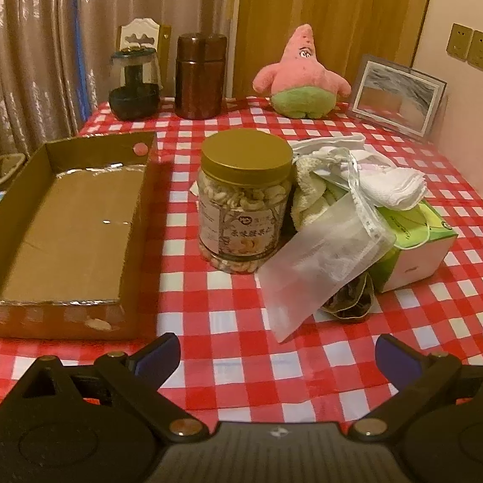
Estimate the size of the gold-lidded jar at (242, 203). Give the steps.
Actual size: about 16.3 cm
Opposite edges: (238, 272), (248, 129)
Size in the image = sqrt((248 - 238)^2 + (272 - 129)^2) = 143 px
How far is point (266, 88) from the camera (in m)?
0.65
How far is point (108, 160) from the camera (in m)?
0.47
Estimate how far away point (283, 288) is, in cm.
32.0
